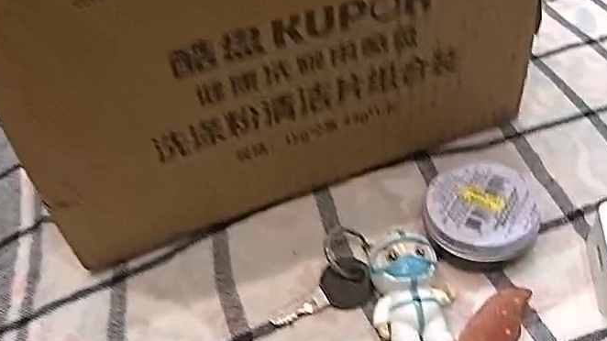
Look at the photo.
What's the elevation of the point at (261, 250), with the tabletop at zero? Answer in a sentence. Its height is 0.0cm.
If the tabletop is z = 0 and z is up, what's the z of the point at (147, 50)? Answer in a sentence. It's 9.9cm up.
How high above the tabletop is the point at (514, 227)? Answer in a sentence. It's 1.9cm up.
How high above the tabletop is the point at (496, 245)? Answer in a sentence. Its height is 1.8cm.
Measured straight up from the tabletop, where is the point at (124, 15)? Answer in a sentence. Its height is 11.4cm.
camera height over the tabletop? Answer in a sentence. It's 19.3cm up.
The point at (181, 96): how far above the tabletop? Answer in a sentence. It's 7.6cm up.
